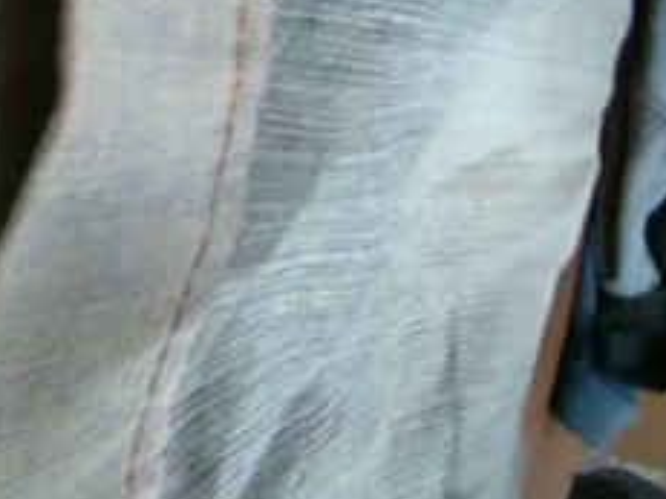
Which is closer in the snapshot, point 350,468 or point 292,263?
point 292,263

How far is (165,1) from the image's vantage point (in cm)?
7.3

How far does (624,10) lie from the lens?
0.867 feet

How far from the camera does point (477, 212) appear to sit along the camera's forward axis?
22.7 cm

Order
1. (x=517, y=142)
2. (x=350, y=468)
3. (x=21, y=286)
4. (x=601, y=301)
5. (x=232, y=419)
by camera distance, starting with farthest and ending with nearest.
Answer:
(x=601, y=301) > (x=517, y=142) > (x=350, y=468) > (x=232, y=419) > (x=21, y=286)

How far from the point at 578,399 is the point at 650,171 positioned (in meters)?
0.156

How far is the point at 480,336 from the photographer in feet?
0.777

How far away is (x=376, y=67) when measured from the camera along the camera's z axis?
4.65 inches

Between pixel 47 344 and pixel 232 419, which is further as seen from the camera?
pixel 232 419

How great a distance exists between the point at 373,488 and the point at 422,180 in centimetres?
6.1

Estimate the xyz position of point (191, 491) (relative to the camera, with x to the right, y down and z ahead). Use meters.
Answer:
(-0.016, 0.027, 0.107)

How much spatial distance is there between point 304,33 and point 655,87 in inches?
17.60

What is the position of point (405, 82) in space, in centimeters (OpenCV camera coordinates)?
(0.9, -2.3, 13.3)

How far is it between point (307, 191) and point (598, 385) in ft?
1.727

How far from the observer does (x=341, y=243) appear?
5.51 inches

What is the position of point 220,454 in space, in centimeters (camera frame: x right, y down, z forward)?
(-1.4, 2.5, 11.5)

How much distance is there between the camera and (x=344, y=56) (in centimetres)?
10.8

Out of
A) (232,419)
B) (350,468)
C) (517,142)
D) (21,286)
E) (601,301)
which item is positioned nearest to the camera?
(21,286)

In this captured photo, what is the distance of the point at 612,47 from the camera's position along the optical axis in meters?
0.268

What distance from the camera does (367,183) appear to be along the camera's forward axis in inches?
5.55

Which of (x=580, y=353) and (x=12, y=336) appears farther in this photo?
(x=580, y=353)

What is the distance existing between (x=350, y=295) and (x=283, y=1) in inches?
2.67

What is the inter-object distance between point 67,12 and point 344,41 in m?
0.046
